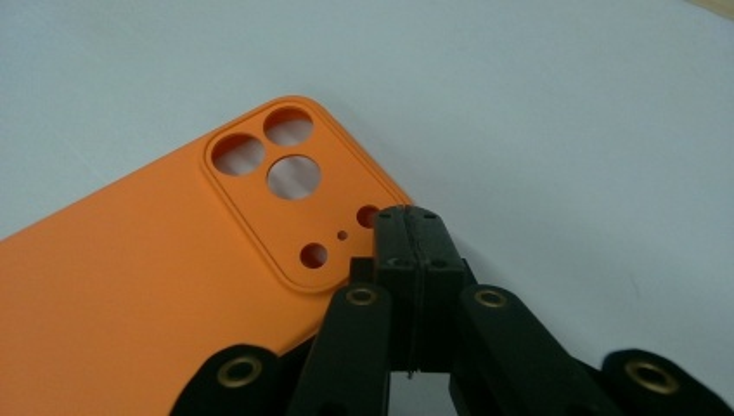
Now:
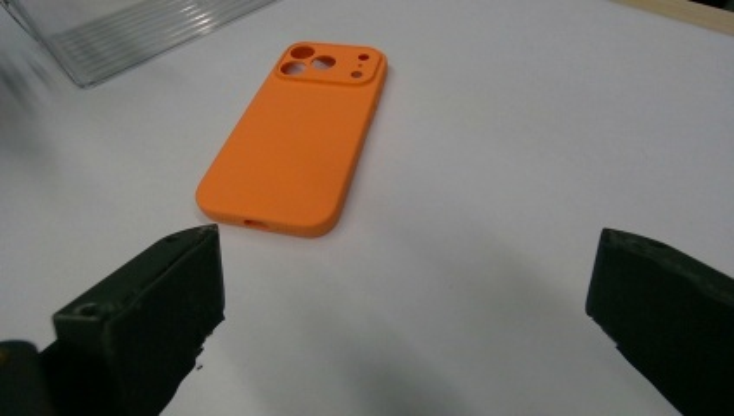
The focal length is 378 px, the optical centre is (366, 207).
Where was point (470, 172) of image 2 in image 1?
hidden
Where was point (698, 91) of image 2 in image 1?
[714, 148]
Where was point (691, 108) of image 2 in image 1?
[705, 184]
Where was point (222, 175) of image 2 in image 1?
out of view
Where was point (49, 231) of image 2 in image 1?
out of view
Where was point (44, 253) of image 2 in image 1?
out of view
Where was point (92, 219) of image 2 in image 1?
out of view
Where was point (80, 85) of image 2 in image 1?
out of view
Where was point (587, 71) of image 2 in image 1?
[549, 107]
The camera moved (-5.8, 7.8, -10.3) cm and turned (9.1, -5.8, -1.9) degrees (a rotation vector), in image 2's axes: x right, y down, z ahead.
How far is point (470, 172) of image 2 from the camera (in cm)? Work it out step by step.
In image 1: hidden, so can't triangulate
Depth ≈ 20.7 cm
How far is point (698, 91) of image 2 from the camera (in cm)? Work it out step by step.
In image 1: (714, 148)
Lens distortion: small
Corrected for the turn = (714, 148) rotated by (-9.1, 5.8, 1.9) degrees = (789, 219)
Shift in y = 219 − 91 = 128 px
Pixels from centre = 219 − 207 = 12 px
Depth = (focal length × move down − pixels from centre × move ahead) / shift = (378 × 7.8 − 12 × (-10.3)) / 128 = (2948.4 − (-123.6)) / 128 = 3072 / 128 = 24.0 cm
